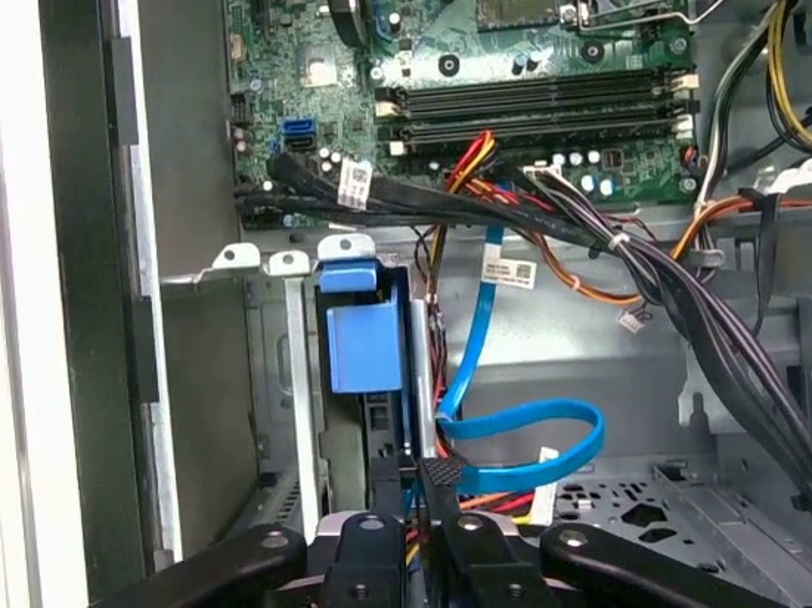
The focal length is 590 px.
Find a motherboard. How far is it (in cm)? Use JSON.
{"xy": [397, 28], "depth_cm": 30.9}
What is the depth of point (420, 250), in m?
0.277
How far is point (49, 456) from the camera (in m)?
0.357
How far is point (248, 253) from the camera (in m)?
0.178
